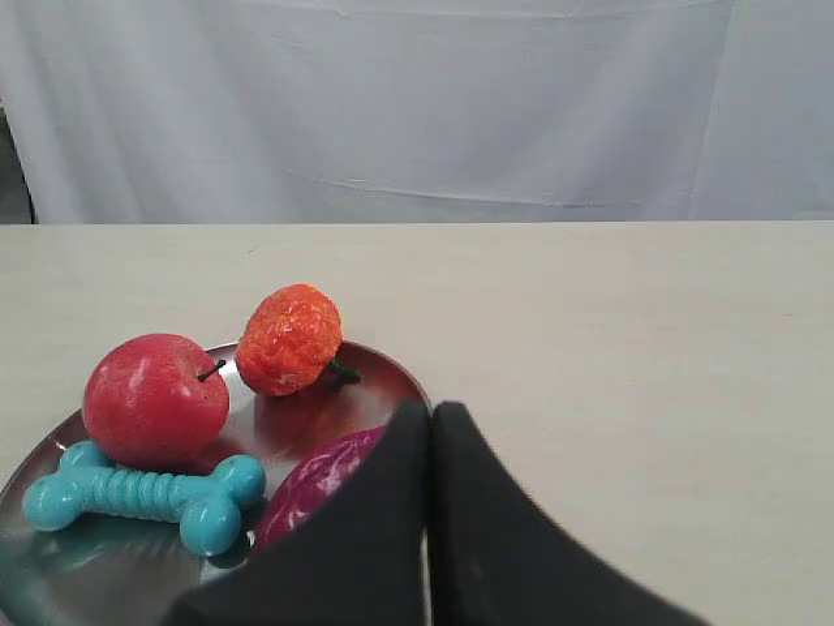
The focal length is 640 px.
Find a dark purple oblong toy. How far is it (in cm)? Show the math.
Location: (319, 476)
Opposite edges: (257, 537), (364, 430)
Apparent size = √((364 - 257)² + (537 - 430)²) = 151 px
True size ≈ 8.2 cm
Depth = focal length · true size / apparent size = 640 · 8.2 / 151 = 34.8 cm
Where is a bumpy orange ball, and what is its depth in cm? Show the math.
Location: (289, 339)
Opposite edges: (256, 392), (322, 292)
Apparent size = √((322 - 256)² + (392 - 292)²) = 120 px
True size ≈ 8.2 cm
Depth = focal length · true size / apparent size = 640 · 8.2 / 120 = 43.7 cm
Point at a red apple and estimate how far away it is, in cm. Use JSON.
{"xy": [154, 398], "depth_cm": 37.6}
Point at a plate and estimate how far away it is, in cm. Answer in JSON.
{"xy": [293, 420], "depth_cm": 43.6}
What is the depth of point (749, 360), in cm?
44.4
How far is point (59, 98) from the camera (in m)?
0.996
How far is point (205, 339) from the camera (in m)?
0.544
